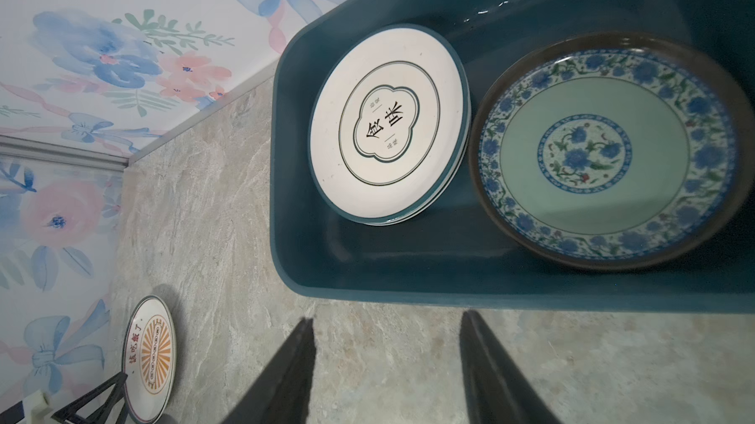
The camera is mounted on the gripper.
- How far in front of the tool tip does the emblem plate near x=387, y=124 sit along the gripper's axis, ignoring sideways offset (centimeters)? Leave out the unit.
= 20.5
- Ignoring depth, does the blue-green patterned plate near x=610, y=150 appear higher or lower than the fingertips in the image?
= higher
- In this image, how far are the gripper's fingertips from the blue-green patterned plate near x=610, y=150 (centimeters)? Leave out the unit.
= 19.4
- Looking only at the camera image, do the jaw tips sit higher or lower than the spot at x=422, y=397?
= higher
